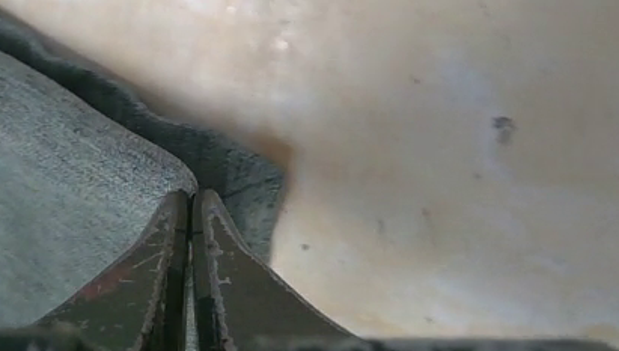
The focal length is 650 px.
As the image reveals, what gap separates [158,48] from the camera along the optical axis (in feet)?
0.542

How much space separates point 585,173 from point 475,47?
3.0 cm

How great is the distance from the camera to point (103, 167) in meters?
0.174

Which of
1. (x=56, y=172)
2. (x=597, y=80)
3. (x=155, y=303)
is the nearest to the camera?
(x=155, y=303)

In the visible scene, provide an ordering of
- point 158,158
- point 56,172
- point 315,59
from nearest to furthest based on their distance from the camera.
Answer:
point 315,59
point 158,158
point 56,172

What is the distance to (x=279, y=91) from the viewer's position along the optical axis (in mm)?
152

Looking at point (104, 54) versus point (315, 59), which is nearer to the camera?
point (315, 59)

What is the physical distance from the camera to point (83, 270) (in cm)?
20.8

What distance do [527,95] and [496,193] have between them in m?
0.021

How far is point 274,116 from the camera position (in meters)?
0.155

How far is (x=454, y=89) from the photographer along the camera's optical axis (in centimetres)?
13.1

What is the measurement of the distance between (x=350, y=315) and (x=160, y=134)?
67mm

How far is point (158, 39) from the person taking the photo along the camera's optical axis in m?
0.164

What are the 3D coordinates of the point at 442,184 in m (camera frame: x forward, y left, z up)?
(0.141, -0.027, -0.001)

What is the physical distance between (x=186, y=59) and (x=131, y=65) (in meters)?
0.020

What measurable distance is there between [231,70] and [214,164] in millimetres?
25

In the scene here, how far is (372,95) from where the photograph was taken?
14.0 cm

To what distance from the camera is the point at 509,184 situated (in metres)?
0.134

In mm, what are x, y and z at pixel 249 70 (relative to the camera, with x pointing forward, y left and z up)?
(153, 15, 25)

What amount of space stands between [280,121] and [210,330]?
3.30 inches

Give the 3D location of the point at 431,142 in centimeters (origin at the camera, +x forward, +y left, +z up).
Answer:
(13.8, -2.4, 0.7)

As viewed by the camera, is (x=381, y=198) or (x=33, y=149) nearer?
(x=381, y=198)
